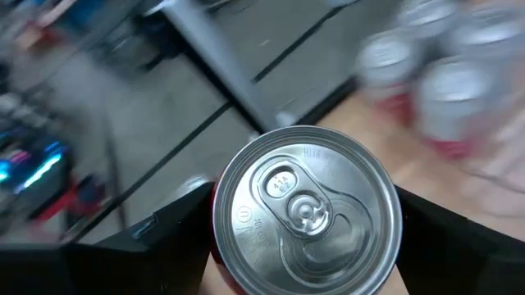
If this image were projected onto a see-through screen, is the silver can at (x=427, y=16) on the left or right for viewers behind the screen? left
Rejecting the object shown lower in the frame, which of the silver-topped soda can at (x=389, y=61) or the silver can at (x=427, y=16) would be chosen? the silver can
